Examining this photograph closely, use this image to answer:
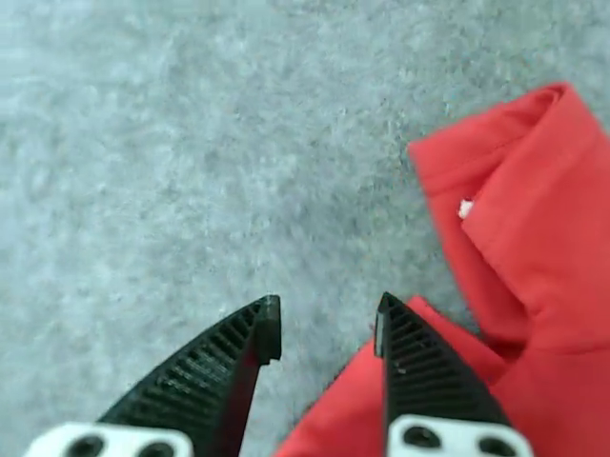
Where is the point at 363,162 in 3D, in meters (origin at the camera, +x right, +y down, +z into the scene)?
(0.021, -0.020, 0.137)

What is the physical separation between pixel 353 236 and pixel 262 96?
53mm

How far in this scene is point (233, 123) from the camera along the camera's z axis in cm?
13.6

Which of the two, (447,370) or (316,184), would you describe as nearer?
(447,370)

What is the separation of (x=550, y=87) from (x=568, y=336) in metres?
0.073

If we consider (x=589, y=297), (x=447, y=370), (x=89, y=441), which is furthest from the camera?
(x=589, y=297)

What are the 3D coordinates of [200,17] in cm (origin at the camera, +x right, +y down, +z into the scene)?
(-2.9, -6.4, 13.3)

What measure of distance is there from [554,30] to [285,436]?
6.10 inches

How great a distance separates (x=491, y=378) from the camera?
0.128m

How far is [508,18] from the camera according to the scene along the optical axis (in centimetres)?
13.2

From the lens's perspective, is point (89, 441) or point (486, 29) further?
point (486, 29)

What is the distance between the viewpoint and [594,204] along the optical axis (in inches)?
4.71

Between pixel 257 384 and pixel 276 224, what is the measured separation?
5.4 cm

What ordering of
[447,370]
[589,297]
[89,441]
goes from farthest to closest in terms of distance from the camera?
[589,297] > [447,370] > [89,441]

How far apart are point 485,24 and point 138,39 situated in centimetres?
10.6

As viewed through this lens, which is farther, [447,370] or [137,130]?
[137,130]

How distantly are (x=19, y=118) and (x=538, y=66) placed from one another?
16.2 cm

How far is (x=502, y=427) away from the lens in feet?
0.253

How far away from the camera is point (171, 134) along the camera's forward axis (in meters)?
0.137

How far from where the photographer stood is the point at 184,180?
0.138 m

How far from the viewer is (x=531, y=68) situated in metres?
0.133

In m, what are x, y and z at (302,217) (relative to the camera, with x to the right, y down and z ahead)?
(0.002, -0.002, 0.139)

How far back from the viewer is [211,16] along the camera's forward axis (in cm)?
13.3
